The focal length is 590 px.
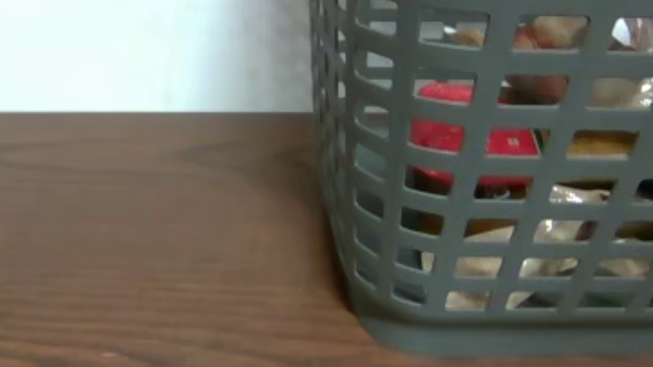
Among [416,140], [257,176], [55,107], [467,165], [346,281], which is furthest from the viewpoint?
[55,107]

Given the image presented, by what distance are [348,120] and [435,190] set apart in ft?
0.196

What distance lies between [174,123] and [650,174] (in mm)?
432

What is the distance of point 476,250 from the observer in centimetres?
28.2

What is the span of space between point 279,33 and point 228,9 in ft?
0.181

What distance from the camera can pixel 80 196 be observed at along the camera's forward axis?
45.1 centimetres

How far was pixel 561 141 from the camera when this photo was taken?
0.823 feet

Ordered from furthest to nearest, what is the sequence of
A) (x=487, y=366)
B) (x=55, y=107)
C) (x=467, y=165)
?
(x=55, y=107)
(x=487, y=366)
(x=467, y=165)

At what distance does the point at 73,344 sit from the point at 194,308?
74 mm

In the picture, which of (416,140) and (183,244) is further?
(183,244)

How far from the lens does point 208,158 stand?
0.525 m

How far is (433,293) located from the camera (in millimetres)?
299

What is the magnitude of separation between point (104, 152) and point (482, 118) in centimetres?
38.3

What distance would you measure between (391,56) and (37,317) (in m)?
0.254

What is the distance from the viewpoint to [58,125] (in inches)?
22.12

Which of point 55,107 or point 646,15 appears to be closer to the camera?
point 646,15

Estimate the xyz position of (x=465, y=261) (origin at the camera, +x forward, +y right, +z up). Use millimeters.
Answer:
(296, 66, -38)

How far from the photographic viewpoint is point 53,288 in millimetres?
354

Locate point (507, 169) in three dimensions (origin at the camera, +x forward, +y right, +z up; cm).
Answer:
(25.7, 7.4, 0.6)

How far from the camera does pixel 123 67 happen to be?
0.578m

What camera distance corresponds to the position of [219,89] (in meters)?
0.605

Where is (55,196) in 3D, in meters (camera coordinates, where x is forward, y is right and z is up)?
(0.448, -0.218, -0.010)

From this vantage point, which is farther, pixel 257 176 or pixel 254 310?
pixel 257 176
